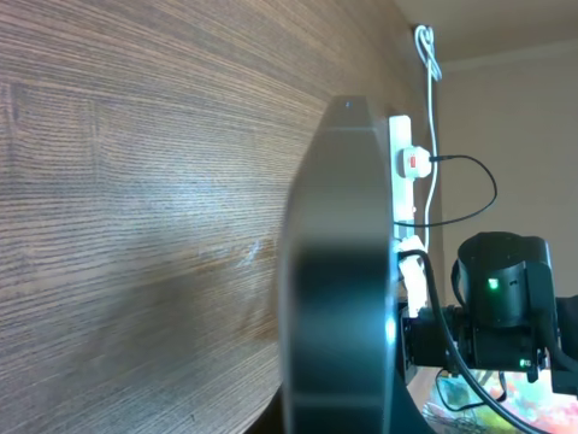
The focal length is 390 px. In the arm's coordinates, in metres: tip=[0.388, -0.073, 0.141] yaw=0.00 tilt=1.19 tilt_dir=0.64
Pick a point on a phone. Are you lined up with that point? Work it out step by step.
Phone: pixel (340, 277)
Going straight down, the gripper lands at: (9, 314)
Gap right in the picture ≈ -0.042 m, ignoring height (the point only appears right of the landing spot because of the viewpoint)
Gap up in the picture ≈ 0.020 m
Picture right, in the arm's axes = (cos(yaw), sin(yaw)) = (cos(0.00), sin(0.00)) = (1.000, 0.000)
Picture up, in the arm's axes = (-sin(yaw), cos(yaw)) = (0.000, 1.000)
Move = gap right × picture right + gap up × picture up = -0.042 × (1.000, 0.000) + 0.020 × (0.000, 1.000) = (-0.042, 0.020) m
New position = tip + move = (0.388, -0.073) + (-0.042, 0.020) = (0.346, -0.053) m
Length of the move = √((-0.042)² + 0.020²) = 0.047 m
Lined up (within 0.02 m)? 0.047 ≥ 0.02, so no
